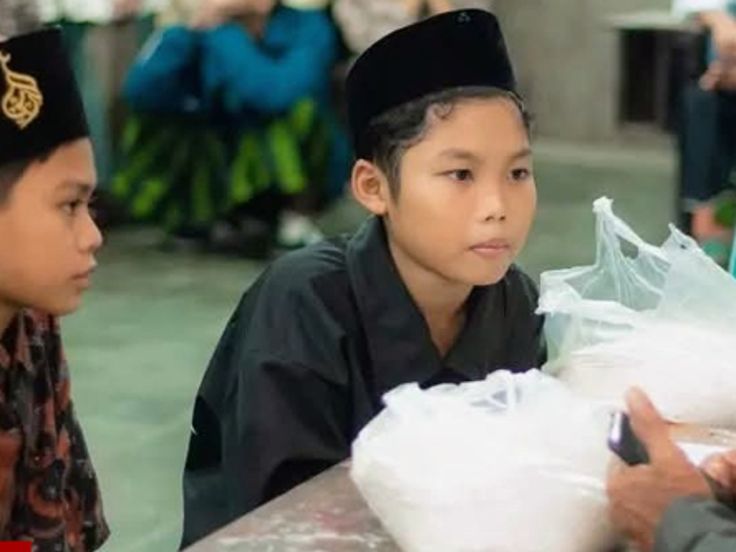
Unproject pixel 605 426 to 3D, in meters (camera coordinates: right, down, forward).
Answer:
(0.22, 0.14, 1.63)

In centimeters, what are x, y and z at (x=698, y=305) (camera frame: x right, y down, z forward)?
(37, 3, 199)

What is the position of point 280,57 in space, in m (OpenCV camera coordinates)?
(-0.31, -0.79, 6.38)

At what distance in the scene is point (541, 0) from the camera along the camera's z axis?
8.50m

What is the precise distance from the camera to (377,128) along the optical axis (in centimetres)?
221

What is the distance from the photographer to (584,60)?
8468mm

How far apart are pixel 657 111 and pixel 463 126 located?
252 inches

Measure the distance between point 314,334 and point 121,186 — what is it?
4542mm

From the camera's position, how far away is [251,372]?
6.77ft

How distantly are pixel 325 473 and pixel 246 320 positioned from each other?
386 millimetres

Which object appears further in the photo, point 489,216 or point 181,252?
point 181,252

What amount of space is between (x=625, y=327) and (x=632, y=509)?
508 mm

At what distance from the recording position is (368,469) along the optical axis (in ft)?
5.31

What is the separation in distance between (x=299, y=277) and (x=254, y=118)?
4.26 meters

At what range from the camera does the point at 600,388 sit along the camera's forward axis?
199 cm

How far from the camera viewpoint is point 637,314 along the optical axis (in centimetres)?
201

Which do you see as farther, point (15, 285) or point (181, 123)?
point (181, 123)

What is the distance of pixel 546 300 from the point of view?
2.05m

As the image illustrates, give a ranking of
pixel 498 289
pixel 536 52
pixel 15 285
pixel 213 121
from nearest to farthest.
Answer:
pixel 15 285
pixel 498 289
pixel 213 121
pixel 536 52

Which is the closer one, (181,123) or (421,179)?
(421,179)

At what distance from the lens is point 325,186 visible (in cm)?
674

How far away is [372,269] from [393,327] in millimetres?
79

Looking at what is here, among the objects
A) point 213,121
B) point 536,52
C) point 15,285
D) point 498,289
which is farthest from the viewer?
point 536,52
